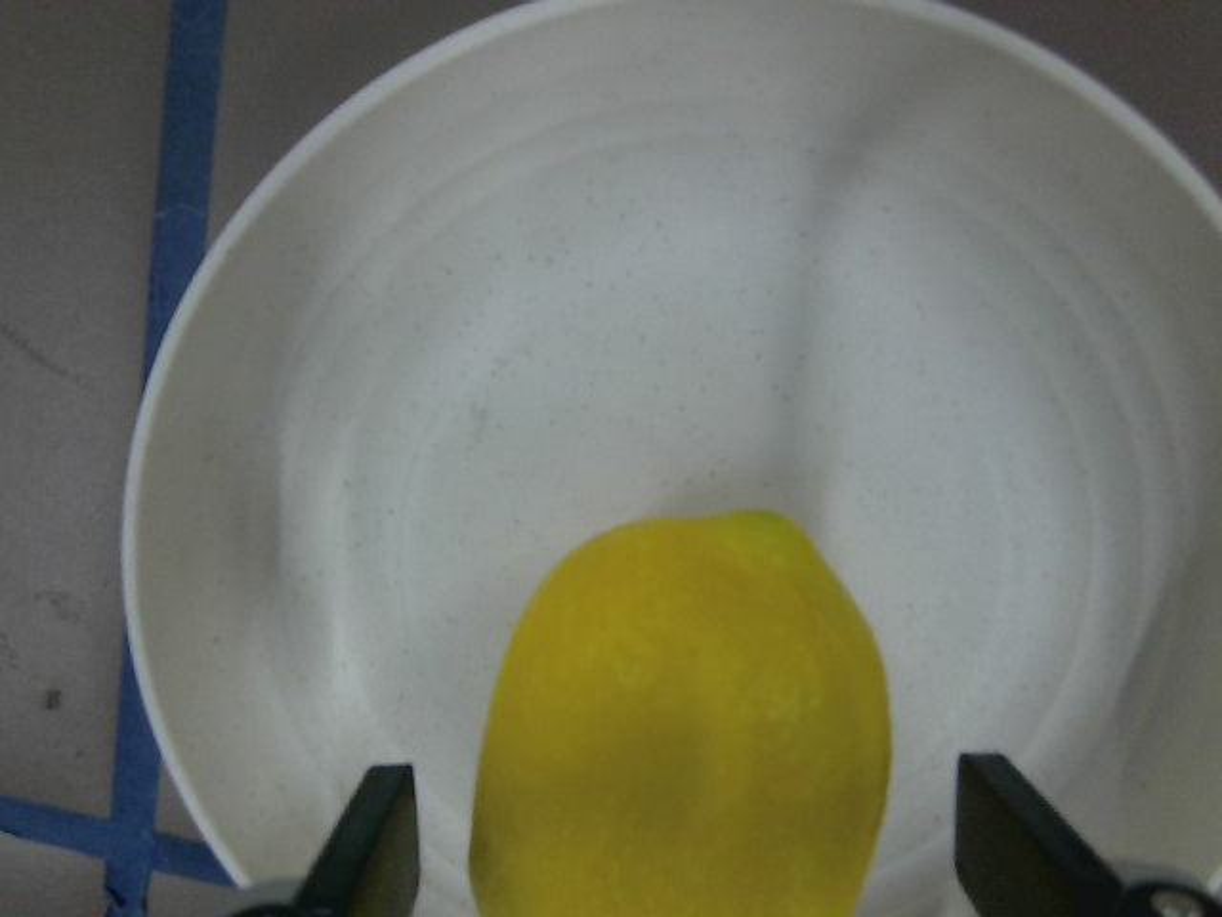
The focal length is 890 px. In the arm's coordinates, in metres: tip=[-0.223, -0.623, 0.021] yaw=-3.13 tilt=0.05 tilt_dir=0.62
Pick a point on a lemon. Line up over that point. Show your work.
Lemon: pixel (684, 759)
Spot straight below the gripper: (680, 778)
Error right in the picture ≈ 0.000 m
Error up in the picture ≈ 0.020 m
Picture right, in the arm's axes = (cos(yaw), sin(yaw)) = (cos(-3.13), sin(-3.13)) = (-1.000, -0.012)
Picture up, in the arm's axes = (-sin(yaw), cos(yaw)) = (0.012, -1.000)
Move = error right × picture right + error up × picture up = 0.000 × (-1.000, -0.012) + 0.020 × (0.012, -1.000) = (0.000, -0.020) m
Goal = tip + move = (-0.223, -0.623) + (0.000, -0.020) = (-0.223, -0.643) m
Length of the move = √(0.000² + (-0.020)²) = 0.02000 m
Lined up already (within 0.02 m)? 0.02000 ≥ 0.02, so no
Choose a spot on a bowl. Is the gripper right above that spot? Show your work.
Bowl: pixel (850, 268)
Spot straight below the gripper: (680, 778)
Error right in the picture ≈ 0.032 m
Error up in the picture ≈ 0.090 m
Picture right, in the arm's axes = (cos(yaw), sin(yaw)) = (cos(-3.13), sin(-3.13)) = (-1.000, -0.012)
Picture up, in the arm's axes = (-sin(yaw), cos(yaw)) = (0.012, -1.000)
Move = error right × picture right + error up × picture up = 0.032 × (-1.000, -0.012) + 0.090 × (0.012, -1.000) = (-0.031, -0.090) m
Goal = tip + move = (-0.223, -0.623) + (-0.031, -0.090) = (-0.254, -0.713) m
Length of the move = √((-0.031)² + (-0.090)²) = 0.095 m
Lined up (within 0.02 m)? 0.095 ≥ 0.02, so no
